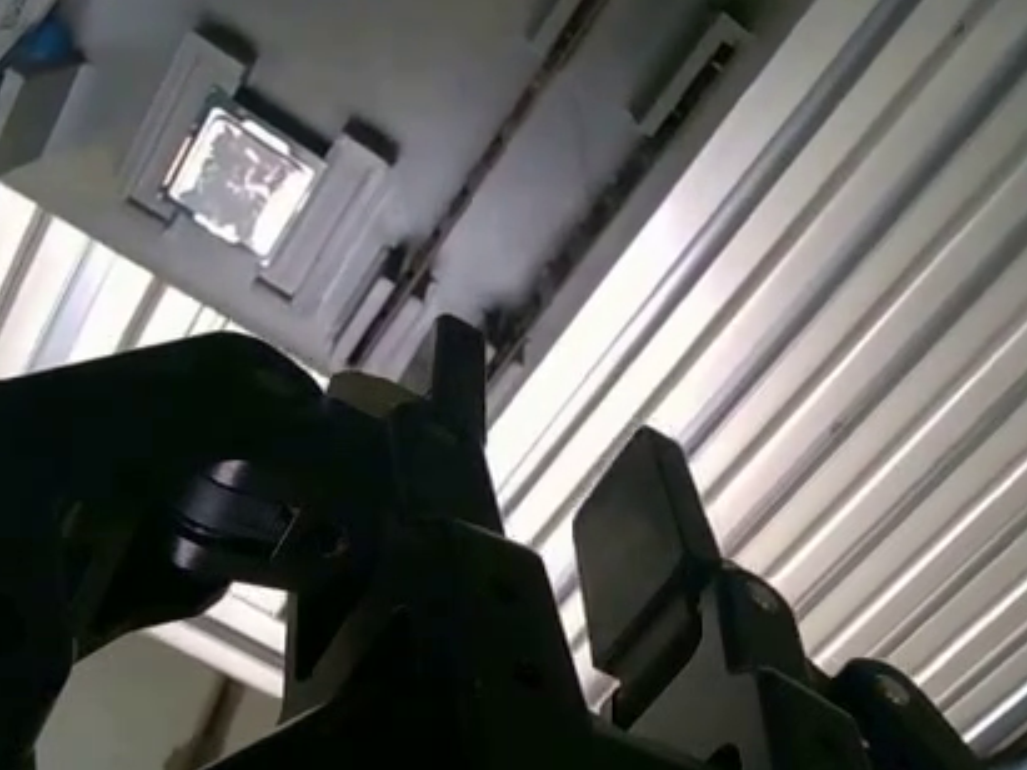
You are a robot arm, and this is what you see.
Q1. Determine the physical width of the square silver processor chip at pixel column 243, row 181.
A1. Side to side, the width of the square silver processor chip at pixel column 243, row 181 is about 0.036 meters.

